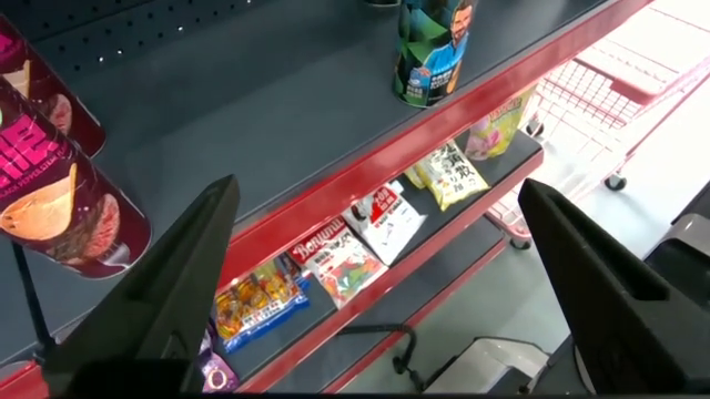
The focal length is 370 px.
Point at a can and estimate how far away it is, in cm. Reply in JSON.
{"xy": [435, 20], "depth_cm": 30.8}
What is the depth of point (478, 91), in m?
0.400
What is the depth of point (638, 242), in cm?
133.9
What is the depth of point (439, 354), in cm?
113.4
